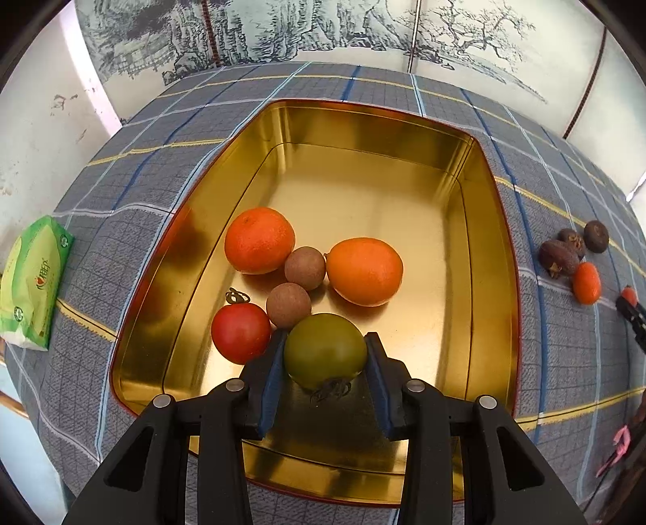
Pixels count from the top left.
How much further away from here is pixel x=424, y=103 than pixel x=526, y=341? 5.9 inches.
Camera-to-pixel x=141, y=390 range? 3.6 inches.
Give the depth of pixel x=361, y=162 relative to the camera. 7.7 inches.
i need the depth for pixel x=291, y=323 4.7 inches.
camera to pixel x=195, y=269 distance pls 5.5 inches.
